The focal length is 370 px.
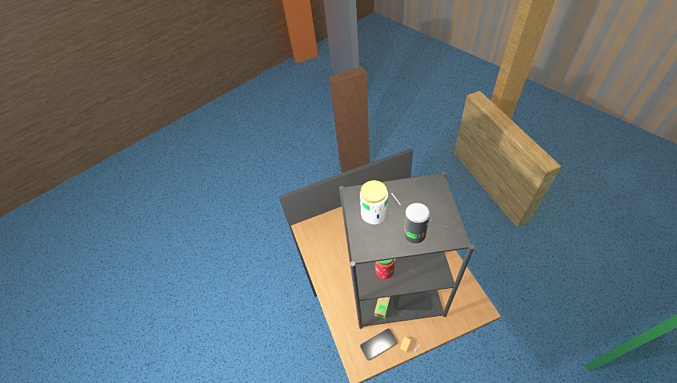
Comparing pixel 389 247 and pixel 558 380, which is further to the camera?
pixel 558 380

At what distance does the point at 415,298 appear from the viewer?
156.6cm

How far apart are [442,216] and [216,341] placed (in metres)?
1.992

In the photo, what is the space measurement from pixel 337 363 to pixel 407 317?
102.3 cm

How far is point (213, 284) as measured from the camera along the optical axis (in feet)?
8.993

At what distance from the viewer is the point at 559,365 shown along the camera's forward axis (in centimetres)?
221.3

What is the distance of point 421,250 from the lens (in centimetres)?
108.0

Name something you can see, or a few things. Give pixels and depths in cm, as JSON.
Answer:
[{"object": "phone", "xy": [412, 302], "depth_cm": 155.9}, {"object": "jar", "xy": [374, 202], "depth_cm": 105.6}, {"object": "can", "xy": [416, 223], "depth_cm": 100.5}]

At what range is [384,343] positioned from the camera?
1475mm

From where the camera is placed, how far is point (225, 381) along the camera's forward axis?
2.322 meters

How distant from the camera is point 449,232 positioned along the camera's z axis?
1.109m

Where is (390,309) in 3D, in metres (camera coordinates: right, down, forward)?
(0.221, 0.498, 1.557)

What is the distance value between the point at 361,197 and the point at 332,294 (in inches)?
27.77

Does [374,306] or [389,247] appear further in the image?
[374,306]

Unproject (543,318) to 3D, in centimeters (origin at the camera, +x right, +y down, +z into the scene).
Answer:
(132.5, 82.4, 238.4)

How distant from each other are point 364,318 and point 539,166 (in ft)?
5.179

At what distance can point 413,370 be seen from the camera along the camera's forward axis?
7.434 ft

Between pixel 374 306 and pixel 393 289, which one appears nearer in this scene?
pixel 393 289
